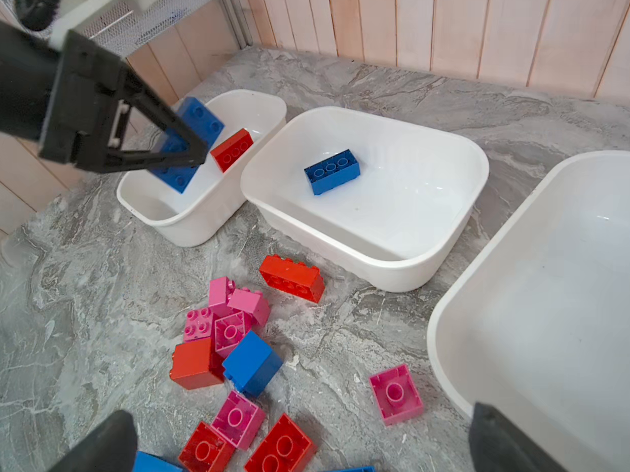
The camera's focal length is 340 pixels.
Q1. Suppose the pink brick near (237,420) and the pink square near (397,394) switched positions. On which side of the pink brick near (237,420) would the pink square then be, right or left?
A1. left

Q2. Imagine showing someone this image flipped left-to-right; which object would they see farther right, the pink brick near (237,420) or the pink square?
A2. the pink brick

